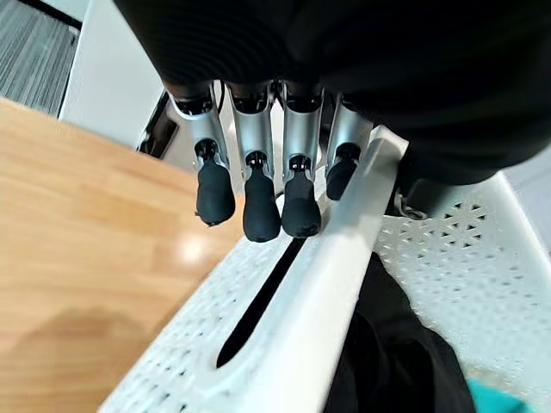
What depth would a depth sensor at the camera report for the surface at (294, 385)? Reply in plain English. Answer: The depth is 6.2cm.
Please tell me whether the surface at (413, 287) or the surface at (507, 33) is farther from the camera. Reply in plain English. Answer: Looks like the surface at (413, 287).
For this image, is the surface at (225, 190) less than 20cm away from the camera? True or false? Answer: True
